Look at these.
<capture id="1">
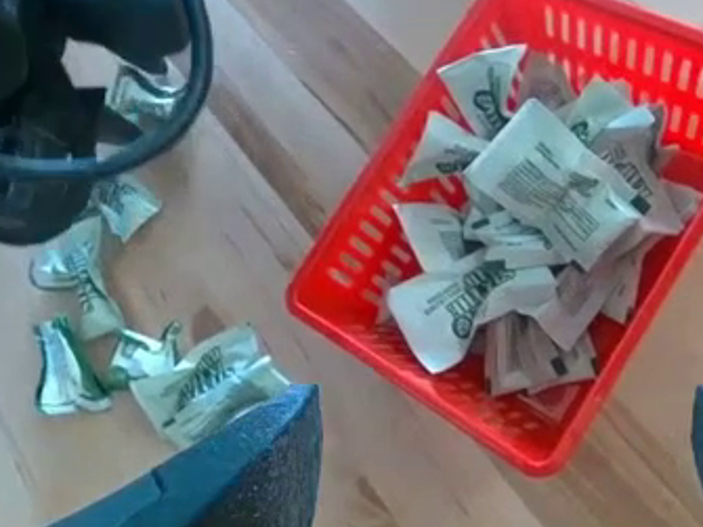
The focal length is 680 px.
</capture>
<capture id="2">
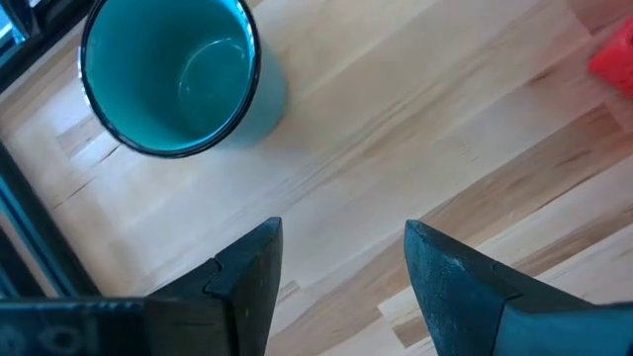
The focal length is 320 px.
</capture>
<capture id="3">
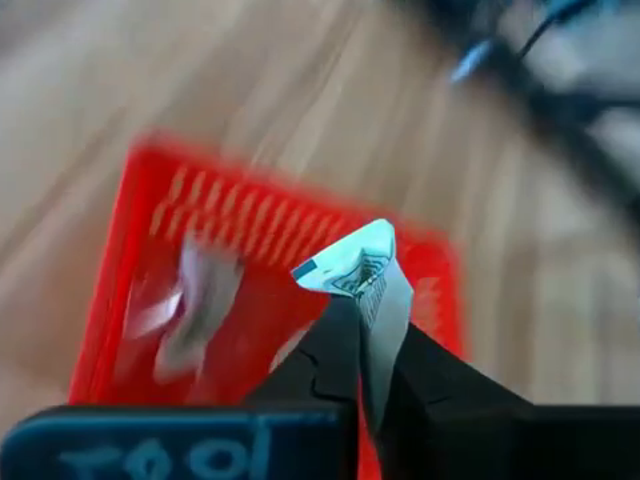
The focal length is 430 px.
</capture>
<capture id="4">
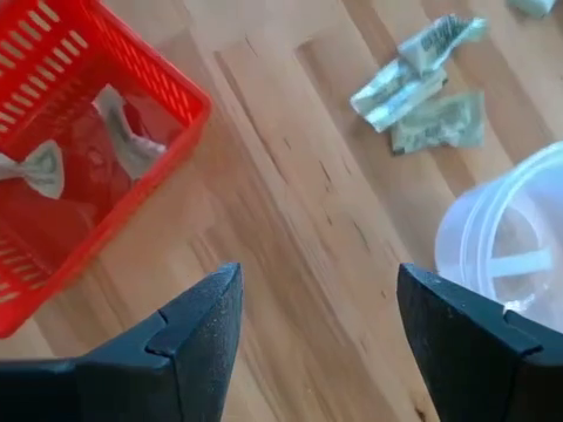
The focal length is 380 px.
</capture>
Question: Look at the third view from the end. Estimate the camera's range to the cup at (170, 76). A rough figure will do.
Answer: 26 cm

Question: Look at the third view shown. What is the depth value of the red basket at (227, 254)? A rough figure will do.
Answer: 20 cm

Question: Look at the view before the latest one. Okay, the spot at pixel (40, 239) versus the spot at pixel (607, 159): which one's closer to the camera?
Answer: the spot at pixel (40, 239)

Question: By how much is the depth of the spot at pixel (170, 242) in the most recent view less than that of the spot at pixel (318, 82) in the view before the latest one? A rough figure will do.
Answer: 4 cm

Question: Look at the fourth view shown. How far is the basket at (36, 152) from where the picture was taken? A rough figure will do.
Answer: 22 cm

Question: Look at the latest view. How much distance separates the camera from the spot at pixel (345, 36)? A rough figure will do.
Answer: 25 cm

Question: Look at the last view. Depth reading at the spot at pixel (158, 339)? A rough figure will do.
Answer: 6 cm

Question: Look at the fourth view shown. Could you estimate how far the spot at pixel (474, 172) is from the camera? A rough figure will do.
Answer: 24 cm

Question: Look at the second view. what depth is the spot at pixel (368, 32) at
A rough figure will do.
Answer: 26 cm

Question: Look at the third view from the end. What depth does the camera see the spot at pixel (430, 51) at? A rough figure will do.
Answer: 25 cm

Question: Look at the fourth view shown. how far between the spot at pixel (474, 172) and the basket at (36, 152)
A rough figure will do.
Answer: 27 cm

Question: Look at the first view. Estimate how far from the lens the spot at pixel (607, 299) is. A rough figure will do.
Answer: 25 cm

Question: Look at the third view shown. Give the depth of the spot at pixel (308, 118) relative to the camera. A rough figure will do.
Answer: 27 cm

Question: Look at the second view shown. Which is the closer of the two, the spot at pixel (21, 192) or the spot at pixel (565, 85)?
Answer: the spot at pixel (565, 85)

